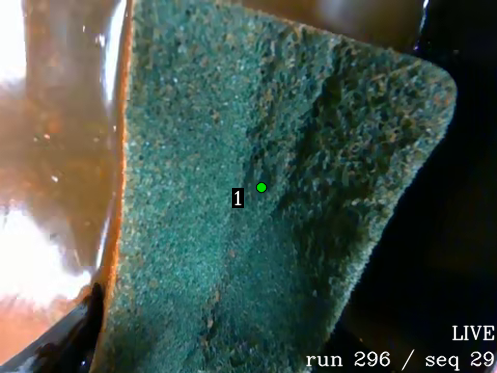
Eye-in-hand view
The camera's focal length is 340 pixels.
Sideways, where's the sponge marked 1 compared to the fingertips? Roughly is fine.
It comes to 13 millimetres right.

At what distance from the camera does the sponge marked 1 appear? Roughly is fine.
Its depth is about 67 millimetres.

